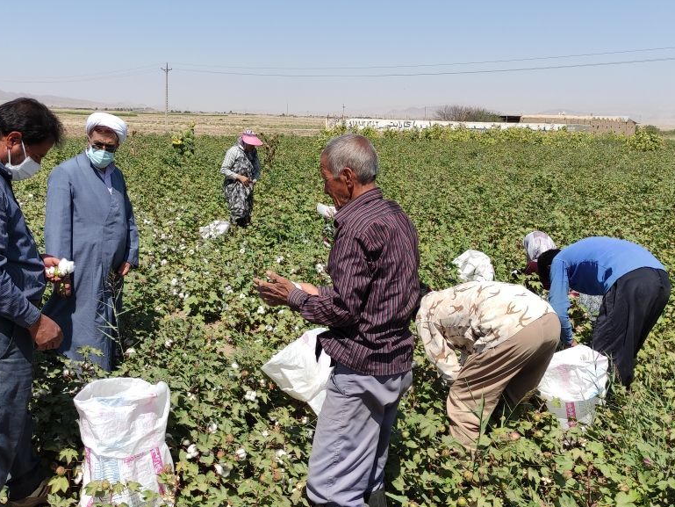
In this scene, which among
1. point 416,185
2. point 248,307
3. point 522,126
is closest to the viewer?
point 248,307

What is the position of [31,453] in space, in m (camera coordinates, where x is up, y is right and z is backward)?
(-0.85, -1.30, -2.38)

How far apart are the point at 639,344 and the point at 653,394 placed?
0.30m

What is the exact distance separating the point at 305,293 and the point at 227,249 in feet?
12.0

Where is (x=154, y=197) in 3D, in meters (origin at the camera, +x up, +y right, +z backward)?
(0.93, -3.04, -9.44)

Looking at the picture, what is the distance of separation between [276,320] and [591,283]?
6.88ft

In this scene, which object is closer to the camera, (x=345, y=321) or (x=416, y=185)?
(x=345, y=321)

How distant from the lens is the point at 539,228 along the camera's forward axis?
24.7 ft

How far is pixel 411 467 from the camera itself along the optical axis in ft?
8.88

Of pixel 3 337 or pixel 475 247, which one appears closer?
pixel 3 337

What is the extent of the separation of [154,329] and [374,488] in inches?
79.5

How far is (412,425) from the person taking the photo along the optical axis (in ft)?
9.56

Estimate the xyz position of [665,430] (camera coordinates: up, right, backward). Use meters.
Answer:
(-0.86, 1.59, -3.08)

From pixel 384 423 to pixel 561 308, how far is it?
5.24ft

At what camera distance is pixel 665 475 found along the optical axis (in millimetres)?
2511

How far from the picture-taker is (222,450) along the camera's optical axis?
2671mm

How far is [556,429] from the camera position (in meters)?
3.00

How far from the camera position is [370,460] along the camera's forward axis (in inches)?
90.6

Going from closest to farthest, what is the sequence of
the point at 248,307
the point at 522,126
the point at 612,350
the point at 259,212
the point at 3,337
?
the point at 3,337
the point at 612,350
the point at 248,307
the point at 259,212
the point at 522,126

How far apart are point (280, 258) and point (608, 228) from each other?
4655 mm

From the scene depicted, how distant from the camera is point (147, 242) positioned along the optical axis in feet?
18.8

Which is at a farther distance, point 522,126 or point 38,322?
point 522,126

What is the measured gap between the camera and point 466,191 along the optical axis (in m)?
11.1
